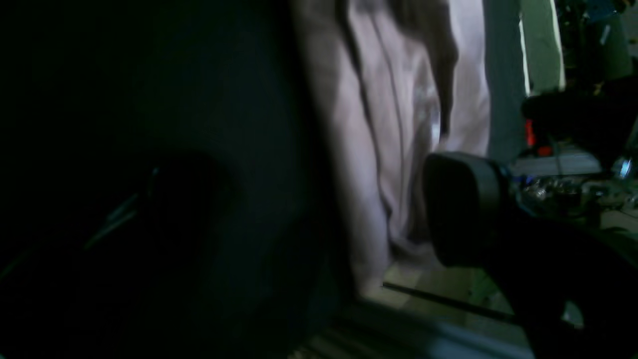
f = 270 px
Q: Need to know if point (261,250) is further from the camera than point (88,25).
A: yes
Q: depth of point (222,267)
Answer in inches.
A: Somewhere near 4.4 in.
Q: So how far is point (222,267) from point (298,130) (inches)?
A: About 2.8 in.
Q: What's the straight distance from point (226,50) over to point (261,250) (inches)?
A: roughly 3.4 in
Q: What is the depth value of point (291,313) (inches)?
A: 5.3 in, roughly.
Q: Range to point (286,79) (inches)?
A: Estimated at 5.2 in.
